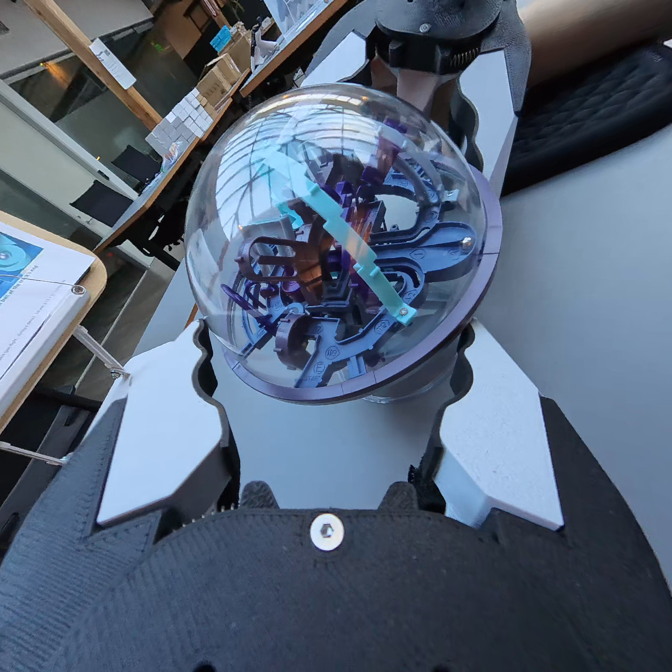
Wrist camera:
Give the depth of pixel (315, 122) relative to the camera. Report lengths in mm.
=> The depth is 119mm.
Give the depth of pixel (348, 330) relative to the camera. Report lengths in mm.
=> The depth is 117mm.
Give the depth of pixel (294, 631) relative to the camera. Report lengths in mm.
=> The depth is 40mm.
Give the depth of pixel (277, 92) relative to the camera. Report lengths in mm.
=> The depth is 1478mm.
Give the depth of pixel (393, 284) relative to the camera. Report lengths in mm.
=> The depth is 115mm.
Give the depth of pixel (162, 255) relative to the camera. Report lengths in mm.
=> The depth is 2298mm.
